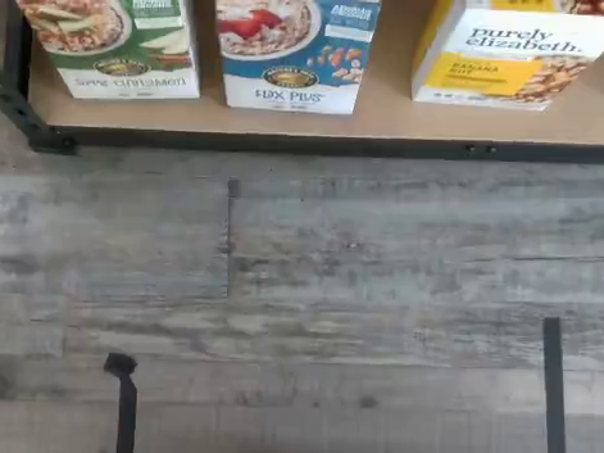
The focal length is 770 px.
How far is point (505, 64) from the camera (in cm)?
66.8
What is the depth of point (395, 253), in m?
0.842
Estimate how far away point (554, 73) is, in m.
0.681
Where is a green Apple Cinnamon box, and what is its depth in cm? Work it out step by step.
Pixel: (116, 50)
Endpoints: (45, 50), (195, 50)
Span in pixels = 195 - 45 = 150 px
True span ≈ 12.7 cm
Distance = focal length * true span / span in pixels = 770 * 12.7 / 150 = 65.2 cm
